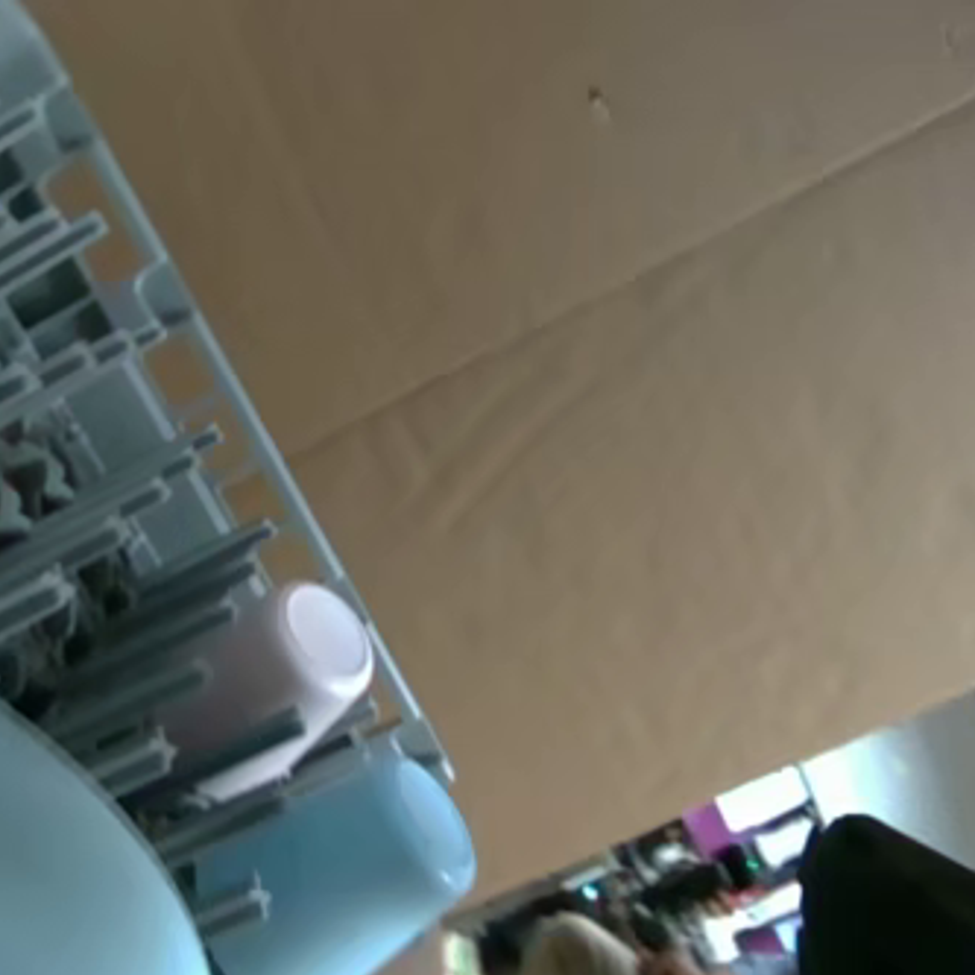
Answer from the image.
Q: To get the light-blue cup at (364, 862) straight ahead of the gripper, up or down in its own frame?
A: In gripper coordinates, pointing straight at the light-blue cup at (364, 862) requires the gripper to move down.
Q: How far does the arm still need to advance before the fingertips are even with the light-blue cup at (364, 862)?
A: Along the gripper's pointing direction, the light-blue cup at (364, 862) lies ahead of the fingertips by 17.1 centimeters.
